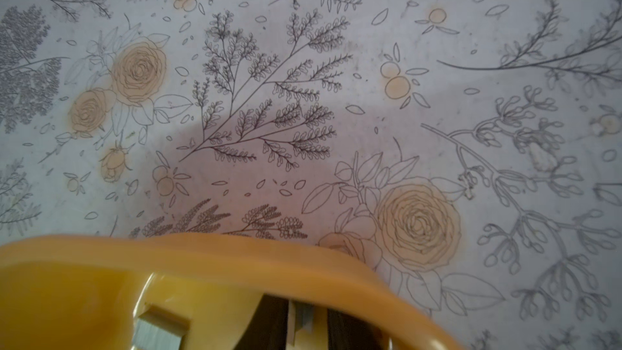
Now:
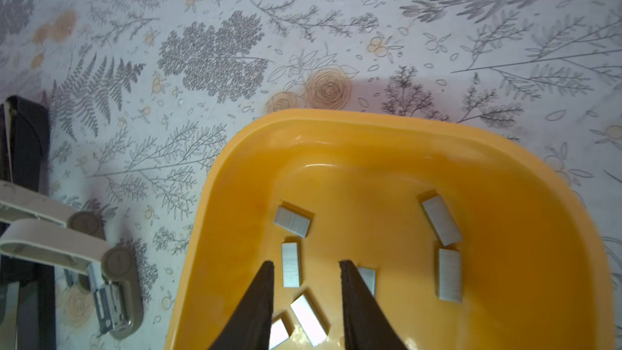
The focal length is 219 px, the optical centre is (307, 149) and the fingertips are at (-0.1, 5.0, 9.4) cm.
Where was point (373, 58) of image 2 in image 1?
[182, 15]
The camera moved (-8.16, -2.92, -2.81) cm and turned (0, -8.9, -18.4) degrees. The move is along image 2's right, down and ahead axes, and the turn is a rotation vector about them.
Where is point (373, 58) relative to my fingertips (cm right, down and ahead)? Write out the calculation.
In image 1: (182, 15)
Lens distortion: small
Corrected for the turn = (182, 15) rotated by (0, 8.9, 18.4) degrees = (268, -3)
Disparity in x = 268 - 373 = -105 px
Pixels from centre = 268 - 307 = -39 px
Depth = (focal length * move right - pixels from centre * move ahead) / disparity = (219 * (-8.16) - (-39) * (-2.81)) / (-105) = (-1787.04 - 109.59) / (-105) = -1896.63 / (-105) = 18.1 cm
Right of the camera ≈ 5.5 cm
Down from the camera ≈ -7.1 cm
From the fingertips = (right, down, depth) - fingertips = (5.5, -7.1, 18.1) - (-0.1, 5.0, 9.4) = (5.6, -12.1, 8.7) cm
Between the fingers? no
